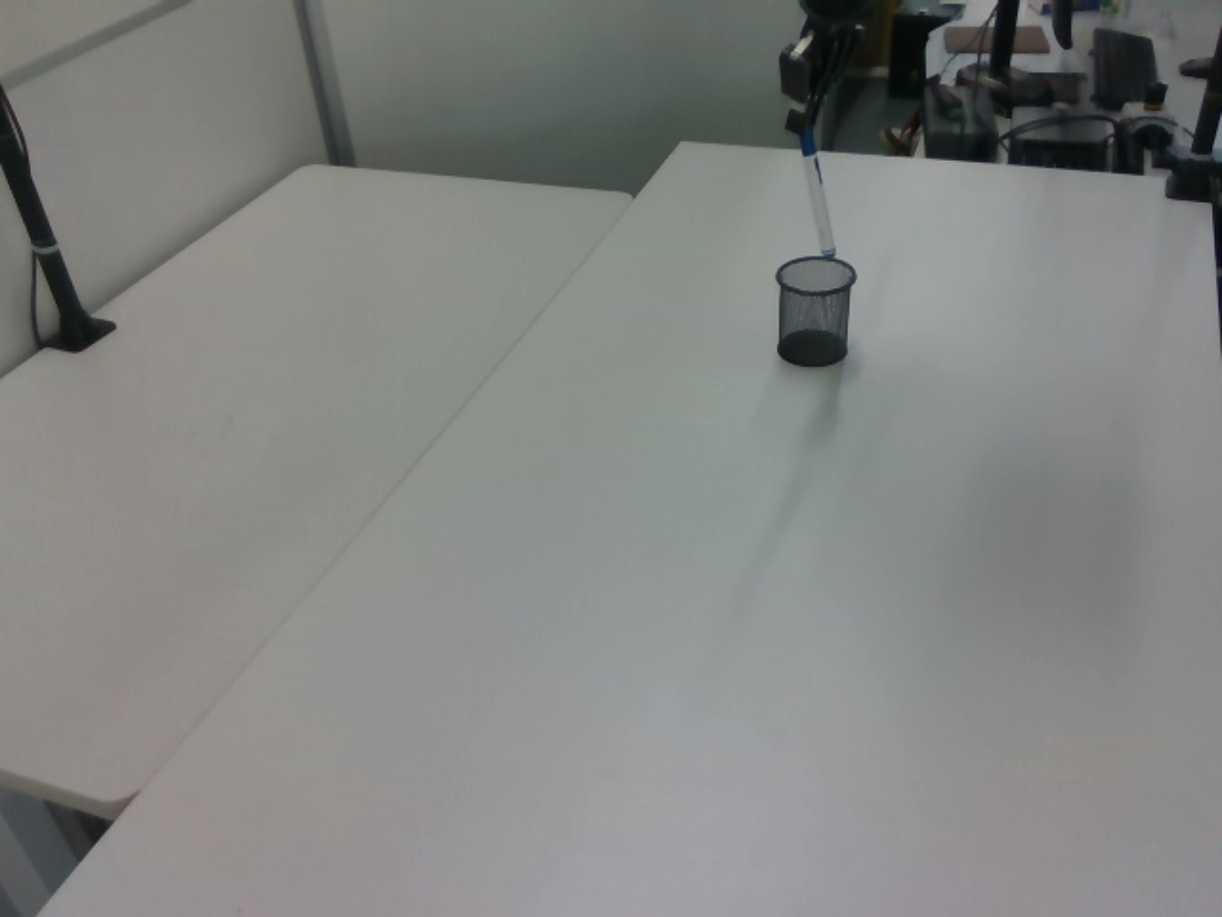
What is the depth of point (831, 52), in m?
1.121
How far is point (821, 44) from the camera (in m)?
1.112
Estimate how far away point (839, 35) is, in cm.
113.2
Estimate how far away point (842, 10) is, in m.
1.082
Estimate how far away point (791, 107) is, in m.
1.175
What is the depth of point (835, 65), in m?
1.156
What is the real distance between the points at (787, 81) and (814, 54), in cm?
3.5
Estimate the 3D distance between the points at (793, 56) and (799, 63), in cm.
0.9
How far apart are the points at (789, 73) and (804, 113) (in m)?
0.064
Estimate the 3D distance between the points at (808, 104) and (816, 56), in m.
0.058
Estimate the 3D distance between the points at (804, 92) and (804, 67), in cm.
3.5
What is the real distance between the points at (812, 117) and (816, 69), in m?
0.060
